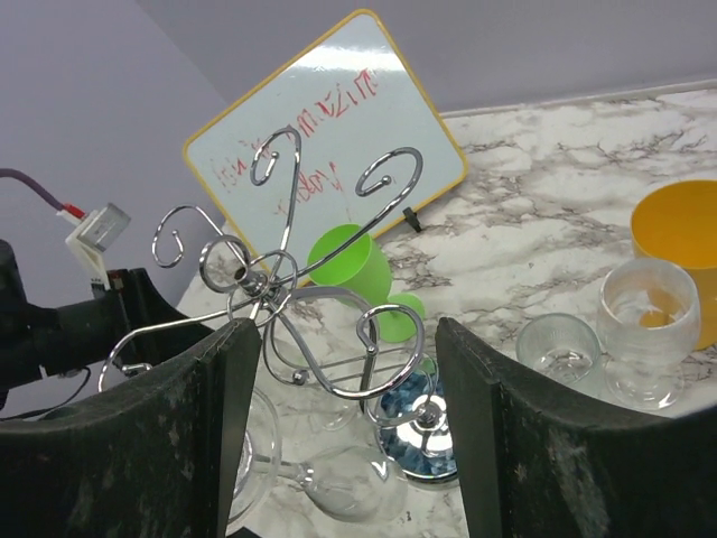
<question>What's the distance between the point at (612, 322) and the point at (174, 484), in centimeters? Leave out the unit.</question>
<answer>31.2</answer>
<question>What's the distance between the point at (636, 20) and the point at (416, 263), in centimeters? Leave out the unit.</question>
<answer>41.9</answer>
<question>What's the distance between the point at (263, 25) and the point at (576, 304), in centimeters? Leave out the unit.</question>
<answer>67.8</answer>
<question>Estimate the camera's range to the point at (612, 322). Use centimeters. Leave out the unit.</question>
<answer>31.1</answer>
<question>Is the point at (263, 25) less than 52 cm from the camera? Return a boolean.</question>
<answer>False</answer>
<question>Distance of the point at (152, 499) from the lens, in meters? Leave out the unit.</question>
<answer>0.075</answer>
